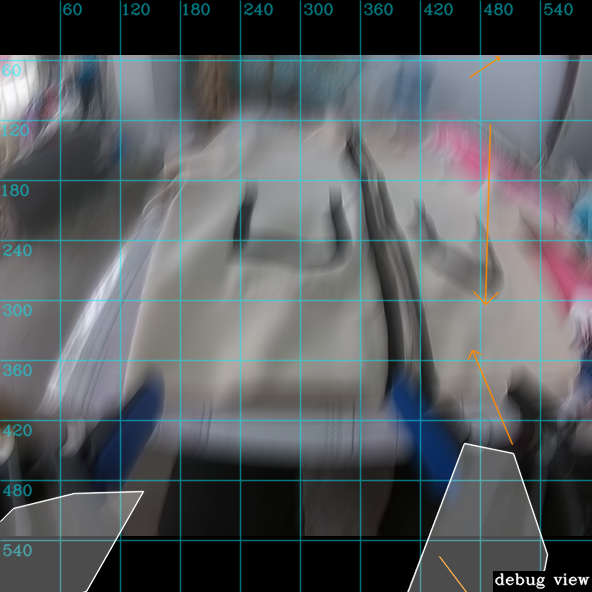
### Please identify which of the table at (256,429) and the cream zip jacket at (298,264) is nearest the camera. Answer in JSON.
{"estimate": "table"}

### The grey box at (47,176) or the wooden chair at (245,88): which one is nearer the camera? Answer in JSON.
{"estimate": "grey box"}

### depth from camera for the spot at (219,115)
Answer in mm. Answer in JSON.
{"estimate_mm": 1412}

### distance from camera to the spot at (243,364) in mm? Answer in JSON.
{"estimate_mm": 188}

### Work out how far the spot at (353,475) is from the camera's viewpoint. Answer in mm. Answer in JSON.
{"estimate_mm": 566}

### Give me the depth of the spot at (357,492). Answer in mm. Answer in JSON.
{"estimate_mm": 537}

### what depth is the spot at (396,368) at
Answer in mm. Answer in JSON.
{"estimate_mm": 204}

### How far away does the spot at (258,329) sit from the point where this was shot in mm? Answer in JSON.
{"estimate_mm": 208}

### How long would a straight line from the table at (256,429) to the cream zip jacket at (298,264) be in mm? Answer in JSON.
{"estimate_mm": 146}

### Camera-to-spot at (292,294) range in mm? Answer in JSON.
{"estimate_mm": 229}

